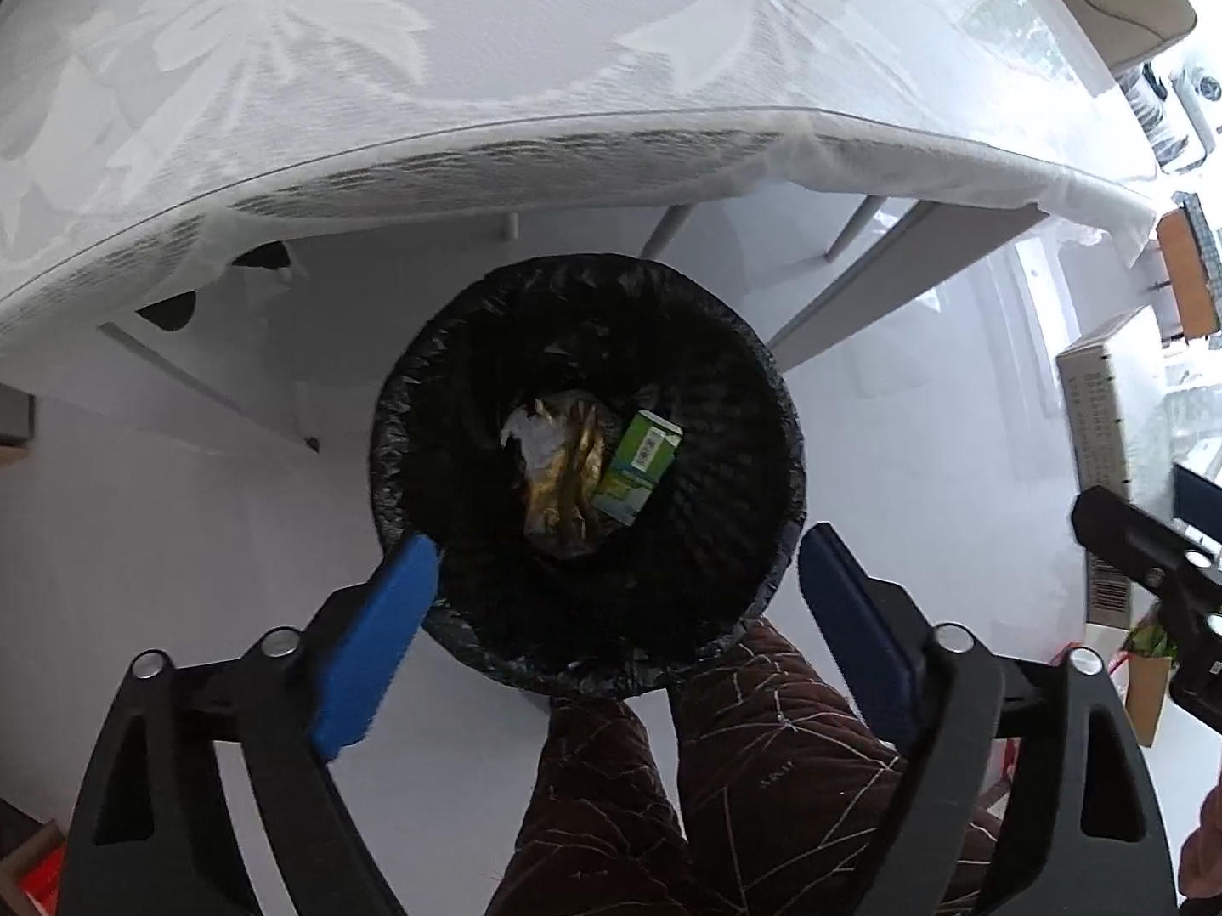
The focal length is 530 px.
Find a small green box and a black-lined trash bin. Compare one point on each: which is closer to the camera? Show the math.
Small green box: at (650, 444), depth ~ 49.6 cm
Black-lined trash bin: at (669, 590), depth ~ 39.7 cm
Depths: 39.7 < 49.6
Closer to the camera: black-lined trash bin
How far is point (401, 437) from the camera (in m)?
0.30
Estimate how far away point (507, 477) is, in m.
0.51
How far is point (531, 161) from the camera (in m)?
0.10
